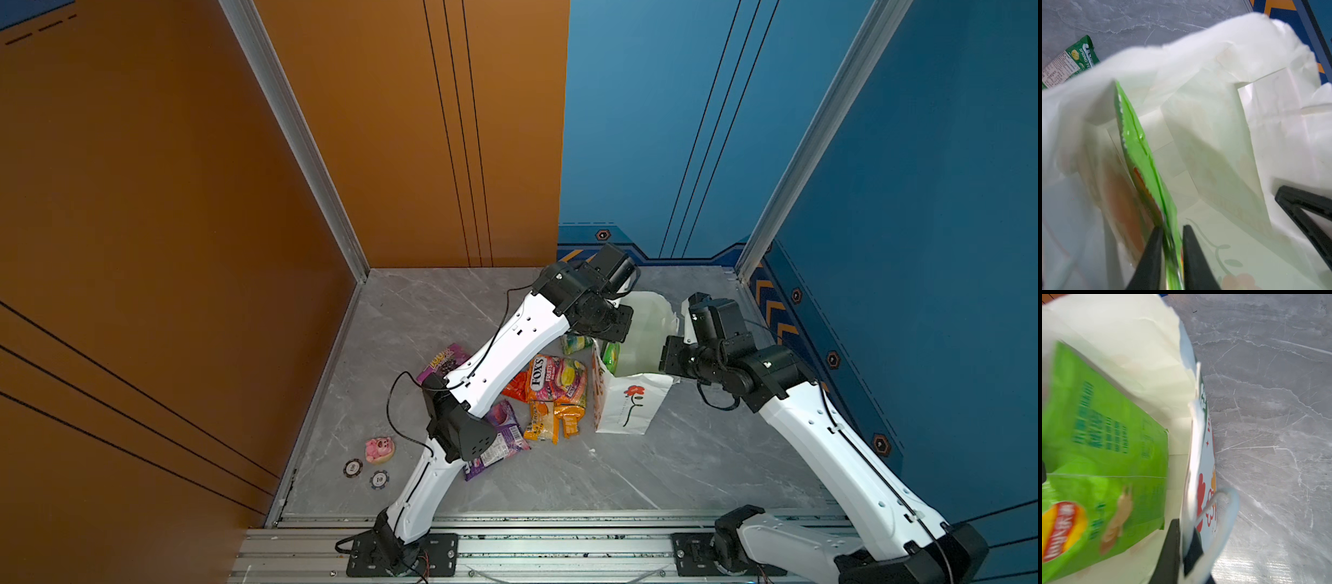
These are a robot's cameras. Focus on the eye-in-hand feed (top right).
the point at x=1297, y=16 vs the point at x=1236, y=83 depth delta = 30cm
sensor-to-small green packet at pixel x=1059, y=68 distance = 25cm
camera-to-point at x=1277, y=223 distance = 16cm
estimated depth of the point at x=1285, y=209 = 14cm
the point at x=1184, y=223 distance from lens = 25cm
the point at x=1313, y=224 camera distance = 13cm
